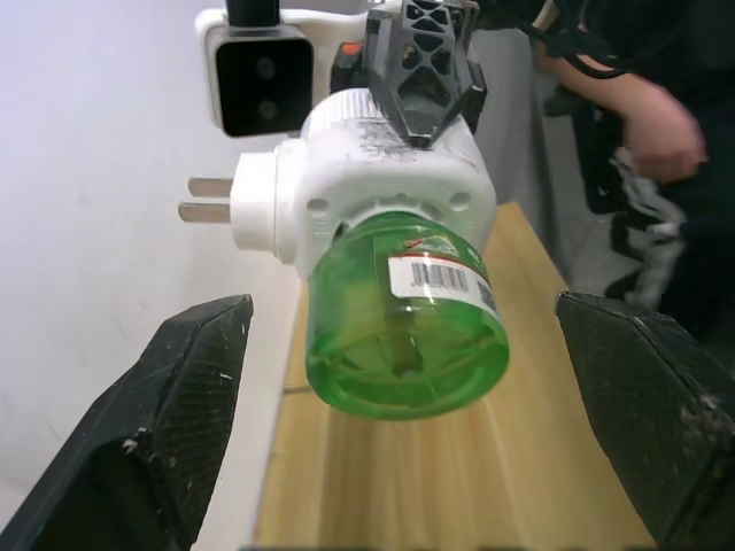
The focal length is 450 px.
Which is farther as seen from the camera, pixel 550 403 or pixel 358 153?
pixel 550 403

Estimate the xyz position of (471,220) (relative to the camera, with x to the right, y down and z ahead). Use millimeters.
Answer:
(27, -14, 118)

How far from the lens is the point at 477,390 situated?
10.3cm

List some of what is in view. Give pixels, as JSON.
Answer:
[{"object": "bottle", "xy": [407, 334]}]

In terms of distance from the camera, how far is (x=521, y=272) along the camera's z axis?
0.461 metres

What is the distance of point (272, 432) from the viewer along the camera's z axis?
432 mm

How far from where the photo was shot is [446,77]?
0.127 meters

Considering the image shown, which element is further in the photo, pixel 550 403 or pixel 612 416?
pixel 550 403

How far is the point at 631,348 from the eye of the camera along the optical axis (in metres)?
0.075

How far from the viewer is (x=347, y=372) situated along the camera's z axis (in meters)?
0.094

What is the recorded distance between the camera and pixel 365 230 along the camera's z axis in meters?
0.102

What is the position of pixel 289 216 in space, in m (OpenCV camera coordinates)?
(-0.020, -0.015, 0.118)

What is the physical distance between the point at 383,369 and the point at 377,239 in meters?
0.028

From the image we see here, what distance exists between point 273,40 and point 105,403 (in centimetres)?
16.0

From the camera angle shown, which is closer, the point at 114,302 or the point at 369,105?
the point at 369,105

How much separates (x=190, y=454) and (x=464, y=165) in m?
0.085

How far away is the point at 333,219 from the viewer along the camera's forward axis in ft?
0.375

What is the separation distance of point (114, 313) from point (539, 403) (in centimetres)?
30.4
